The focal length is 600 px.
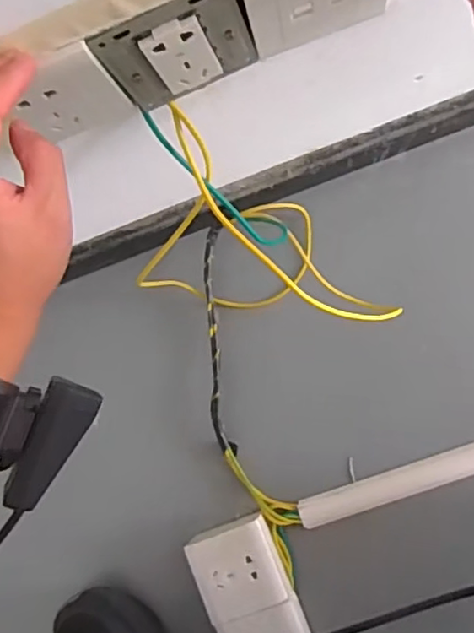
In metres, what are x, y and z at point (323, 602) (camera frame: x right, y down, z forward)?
(0.096, 0.314, 0.663)

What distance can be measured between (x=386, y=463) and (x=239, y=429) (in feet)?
0.549

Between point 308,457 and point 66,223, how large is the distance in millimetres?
449

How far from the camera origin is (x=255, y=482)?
0.675 metres

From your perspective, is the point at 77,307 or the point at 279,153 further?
the point at 77,307

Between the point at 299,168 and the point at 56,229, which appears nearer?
the point at 56,229

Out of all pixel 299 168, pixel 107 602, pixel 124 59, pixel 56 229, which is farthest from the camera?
pixel 107 602

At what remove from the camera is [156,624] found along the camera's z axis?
27.31 inches

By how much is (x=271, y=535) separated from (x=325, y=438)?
121 millimetres

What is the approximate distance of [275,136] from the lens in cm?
62.2

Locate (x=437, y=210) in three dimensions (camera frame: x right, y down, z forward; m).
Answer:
(0.222, -0.117, 0.655)

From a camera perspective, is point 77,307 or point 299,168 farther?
point 77,307

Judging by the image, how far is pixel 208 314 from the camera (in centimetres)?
68.3

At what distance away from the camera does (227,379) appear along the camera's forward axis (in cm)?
68.1

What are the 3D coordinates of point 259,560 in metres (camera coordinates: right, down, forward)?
(0.024, 0.258, 0.639)

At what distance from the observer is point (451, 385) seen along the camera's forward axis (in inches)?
25.82

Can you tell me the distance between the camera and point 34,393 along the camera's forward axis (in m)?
0.339

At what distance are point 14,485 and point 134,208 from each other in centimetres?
36.3

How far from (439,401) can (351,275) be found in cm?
17.0

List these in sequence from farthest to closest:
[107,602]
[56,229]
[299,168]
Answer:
[107,602] → [299,168] → [56,229]

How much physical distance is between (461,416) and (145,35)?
0.511 m

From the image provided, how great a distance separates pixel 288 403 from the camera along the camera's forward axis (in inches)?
26.67

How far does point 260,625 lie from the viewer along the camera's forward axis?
0.630 m
